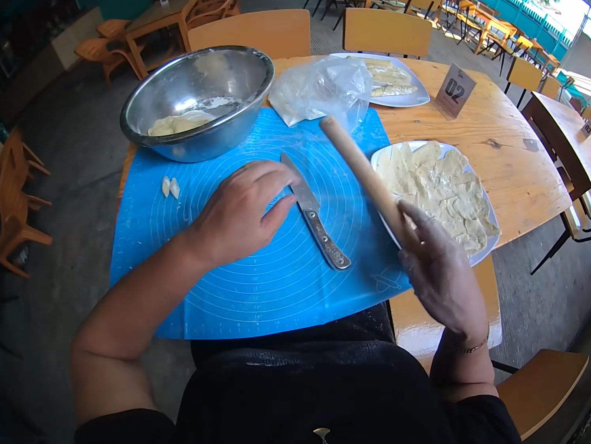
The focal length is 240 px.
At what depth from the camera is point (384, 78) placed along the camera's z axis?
17.91 inches

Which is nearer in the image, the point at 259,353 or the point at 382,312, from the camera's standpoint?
the point at 259,353

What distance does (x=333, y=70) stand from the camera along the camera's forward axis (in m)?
0.296

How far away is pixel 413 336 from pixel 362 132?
1.716 ft

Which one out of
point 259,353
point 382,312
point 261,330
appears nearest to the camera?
point 259,353

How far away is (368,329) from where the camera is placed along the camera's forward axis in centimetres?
42.8

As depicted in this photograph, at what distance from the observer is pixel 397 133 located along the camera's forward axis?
422 mm

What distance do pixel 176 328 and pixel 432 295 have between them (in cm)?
31.3

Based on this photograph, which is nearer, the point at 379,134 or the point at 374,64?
the point at 379,134

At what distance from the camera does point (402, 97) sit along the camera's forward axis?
0.463 meters

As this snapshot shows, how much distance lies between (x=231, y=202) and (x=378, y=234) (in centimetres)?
22.0

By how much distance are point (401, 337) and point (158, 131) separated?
72.6 cm

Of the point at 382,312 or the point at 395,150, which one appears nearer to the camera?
the point at 395,150

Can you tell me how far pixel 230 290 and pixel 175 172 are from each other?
0.750ft

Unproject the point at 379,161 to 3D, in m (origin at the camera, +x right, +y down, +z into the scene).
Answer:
(0.133, -0.097, 0.366)

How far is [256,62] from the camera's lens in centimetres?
35.7

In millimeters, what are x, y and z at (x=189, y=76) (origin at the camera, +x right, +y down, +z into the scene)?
(-230, -310, 419)

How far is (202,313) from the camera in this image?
0.292 meters

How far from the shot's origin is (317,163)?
38.8 cm

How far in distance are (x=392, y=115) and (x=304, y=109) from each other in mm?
187

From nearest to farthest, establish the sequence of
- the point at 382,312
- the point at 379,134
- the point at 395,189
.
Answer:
the point at 395,189 → the point at 379,134 → the point at 382,312

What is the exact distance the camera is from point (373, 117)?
0.437m

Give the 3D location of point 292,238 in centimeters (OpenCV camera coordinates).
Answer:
(-0.5, 2.3, 33.7)
